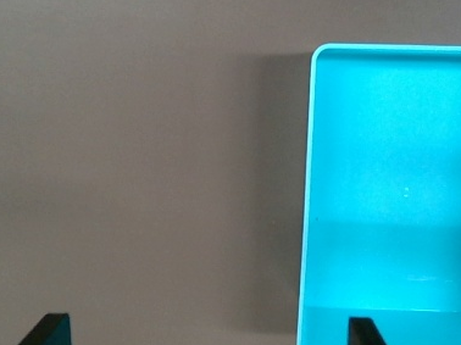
Prompt: Tell me the sideways distance I'd have to cover to line up with the turquoise bin at <445, 150>. [cm] A rough figure will do. Tell me briefly.
Response: Should be 23 centimetres to the right.

Prompt: How far ahead of your fingertips is the turquoise bin at <445, 150>, counting only the way the gripper faces? [cm] A rough figure will do. Tell me briefly.
Response: 35 centimetres.

Prompt: Up or down relative to the camera picture to get the arm pointing at the turquoise bin at <445, 150>? Answer in a sentence.
Response: Camera frame says up.

